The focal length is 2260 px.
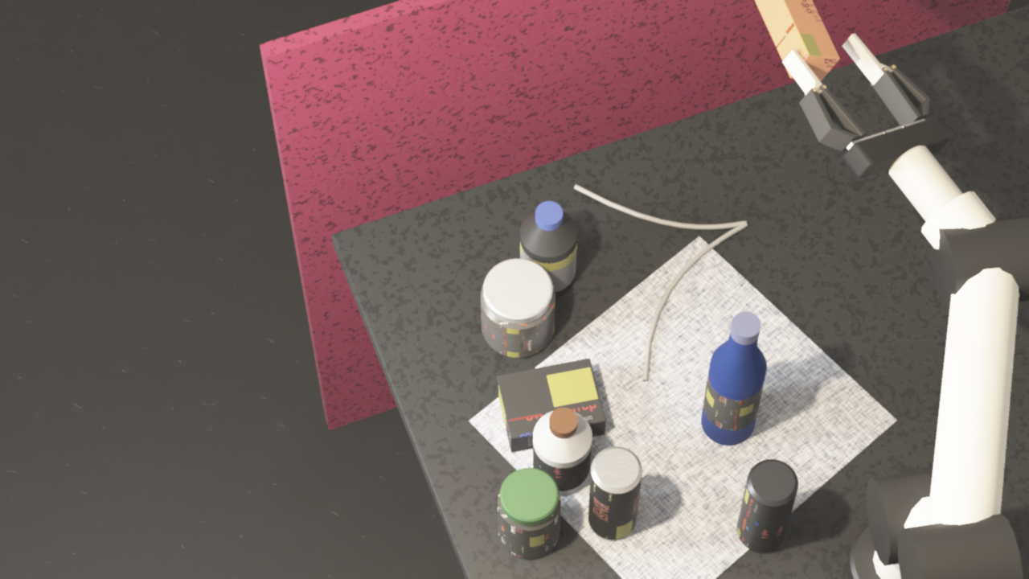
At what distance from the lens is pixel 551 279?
2540 mm

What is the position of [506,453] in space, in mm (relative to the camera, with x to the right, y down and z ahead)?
(-9, 181, 2487)

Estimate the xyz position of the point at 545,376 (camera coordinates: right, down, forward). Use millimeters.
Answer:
(34, 96, 2491)

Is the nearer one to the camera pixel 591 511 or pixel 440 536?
pixel 591 511

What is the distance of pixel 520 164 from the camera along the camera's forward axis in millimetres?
3018

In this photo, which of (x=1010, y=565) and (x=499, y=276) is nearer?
(x=1010, y=565)

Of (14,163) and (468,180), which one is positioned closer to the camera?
(468,180)

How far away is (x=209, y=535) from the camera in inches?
133.97

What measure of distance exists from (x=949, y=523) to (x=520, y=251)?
614mm

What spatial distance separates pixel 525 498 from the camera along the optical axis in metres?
2.351

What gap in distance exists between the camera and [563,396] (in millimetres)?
2480

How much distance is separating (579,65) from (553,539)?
0.714 meters

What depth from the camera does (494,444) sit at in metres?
2.493

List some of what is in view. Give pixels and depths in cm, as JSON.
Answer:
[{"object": "bottle", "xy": [551, 244], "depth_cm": 248.8}]

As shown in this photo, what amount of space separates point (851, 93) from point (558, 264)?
0.459 m

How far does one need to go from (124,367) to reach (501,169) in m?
0.843

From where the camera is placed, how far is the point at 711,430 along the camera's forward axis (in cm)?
247.7

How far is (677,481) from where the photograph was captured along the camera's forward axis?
247.1 cm
